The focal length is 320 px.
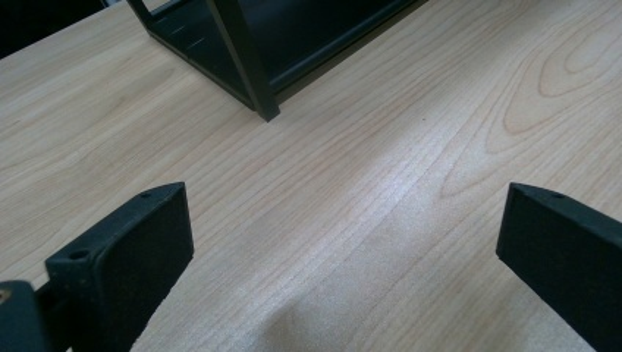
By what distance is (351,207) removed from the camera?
120mm

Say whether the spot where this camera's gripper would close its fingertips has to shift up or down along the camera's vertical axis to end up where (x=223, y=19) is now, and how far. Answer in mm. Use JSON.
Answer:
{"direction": "up", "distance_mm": 69}

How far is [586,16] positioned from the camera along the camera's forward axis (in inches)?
6.30

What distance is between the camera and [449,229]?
0.106 meters

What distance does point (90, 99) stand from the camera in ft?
0.696

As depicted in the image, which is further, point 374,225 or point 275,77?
point 275,77

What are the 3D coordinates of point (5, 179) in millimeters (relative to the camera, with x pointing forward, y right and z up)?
(176, -170, -2)

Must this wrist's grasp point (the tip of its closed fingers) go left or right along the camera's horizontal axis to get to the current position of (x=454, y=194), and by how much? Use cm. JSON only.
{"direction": "right", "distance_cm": 4.2}

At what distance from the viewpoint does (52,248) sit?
138 millimetres

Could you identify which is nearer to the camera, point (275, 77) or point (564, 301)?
point (564, 301)

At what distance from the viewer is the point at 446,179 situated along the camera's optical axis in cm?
11.9

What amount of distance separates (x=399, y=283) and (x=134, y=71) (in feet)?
0.735

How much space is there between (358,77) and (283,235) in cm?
9.6

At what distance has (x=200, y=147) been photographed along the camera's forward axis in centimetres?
15.9

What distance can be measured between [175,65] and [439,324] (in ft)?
0.704

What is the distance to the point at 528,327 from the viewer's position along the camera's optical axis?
8.5 centimetres

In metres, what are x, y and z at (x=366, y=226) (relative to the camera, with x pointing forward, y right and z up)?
(0.113, 0.020, -0.018)

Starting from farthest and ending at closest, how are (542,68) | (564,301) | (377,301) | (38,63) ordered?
1. (38,63)
2. (542,68)
3. (377,301)
4. (564,301)

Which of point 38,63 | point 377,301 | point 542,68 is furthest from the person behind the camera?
point 38,63

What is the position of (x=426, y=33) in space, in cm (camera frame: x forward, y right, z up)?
(18.0, 6.5, 8.2)

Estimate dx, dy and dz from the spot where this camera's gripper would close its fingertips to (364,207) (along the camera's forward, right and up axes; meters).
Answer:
(0.005, 0.010, -0.004)

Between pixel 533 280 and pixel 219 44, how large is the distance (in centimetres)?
19.2

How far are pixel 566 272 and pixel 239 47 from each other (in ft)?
0.428

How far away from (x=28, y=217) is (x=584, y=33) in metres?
0.283

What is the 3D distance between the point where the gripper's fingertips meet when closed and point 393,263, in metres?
0.029

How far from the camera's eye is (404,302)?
9.5 cm

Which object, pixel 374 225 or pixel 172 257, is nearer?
pixel 172 257
